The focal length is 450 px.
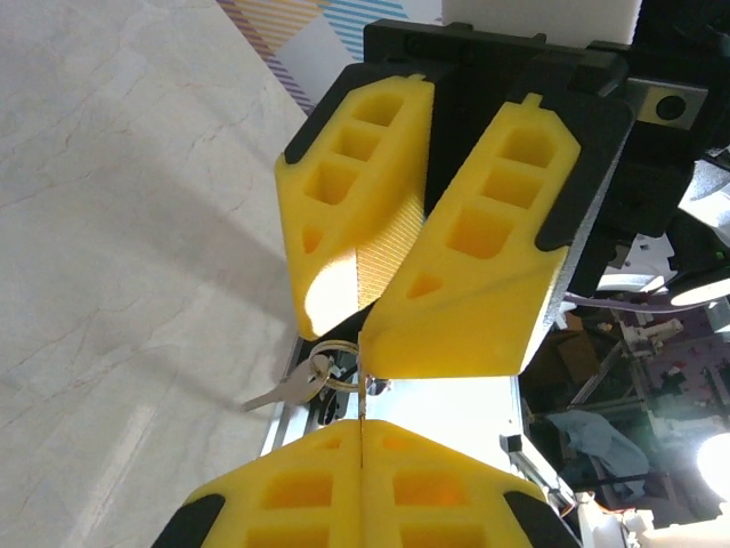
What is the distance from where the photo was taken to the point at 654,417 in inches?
108.86

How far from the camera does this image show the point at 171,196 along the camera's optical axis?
0.370 meters

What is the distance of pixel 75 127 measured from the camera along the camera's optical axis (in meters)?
0.321

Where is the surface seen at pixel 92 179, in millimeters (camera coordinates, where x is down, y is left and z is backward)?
(-69, 191, -319)

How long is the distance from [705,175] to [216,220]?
0.350 metres

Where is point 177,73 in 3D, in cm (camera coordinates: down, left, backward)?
(-19.3, 17.4, -42.6)

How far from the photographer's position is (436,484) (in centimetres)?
7.0

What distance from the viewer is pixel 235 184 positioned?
1.446 feet

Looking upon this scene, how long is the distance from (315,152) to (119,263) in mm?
266

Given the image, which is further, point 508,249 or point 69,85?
point 69,85

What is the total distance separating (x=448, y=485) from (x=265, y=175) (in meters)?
0.452

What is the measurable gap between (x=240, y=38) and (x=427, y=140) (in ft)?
1.679

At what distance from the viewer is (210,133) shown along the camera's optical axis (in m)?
0.437

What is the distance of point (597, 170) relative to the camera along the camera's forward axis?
85 millimetres

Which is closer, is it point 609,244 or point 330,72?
point 609,244

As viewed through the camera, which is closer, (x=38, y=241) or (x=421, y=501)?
(x=421, y=501)

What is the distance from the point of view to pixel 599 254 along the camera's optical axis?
13.1 centimetres

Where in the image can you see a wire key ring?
(330, 347)
